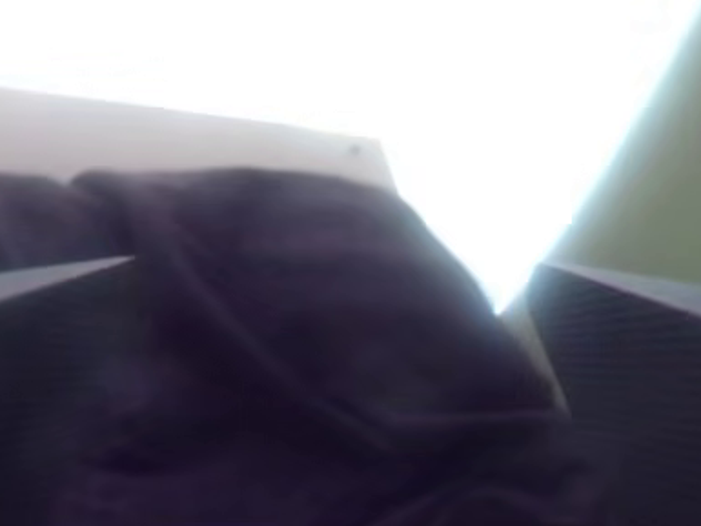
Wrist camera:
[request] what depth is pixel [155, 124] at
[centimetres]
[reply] 31.6cm
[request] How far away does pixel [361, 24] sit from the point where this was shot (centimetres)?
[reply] 46.5cm
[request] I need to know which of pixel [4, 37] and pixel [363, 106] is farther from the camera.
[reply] pixel [363, 106]
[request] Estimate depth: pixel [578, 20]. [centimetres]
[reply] 48.9cm
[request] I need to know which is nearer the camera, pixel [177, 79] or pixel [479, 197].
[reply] pixel [177, 79]
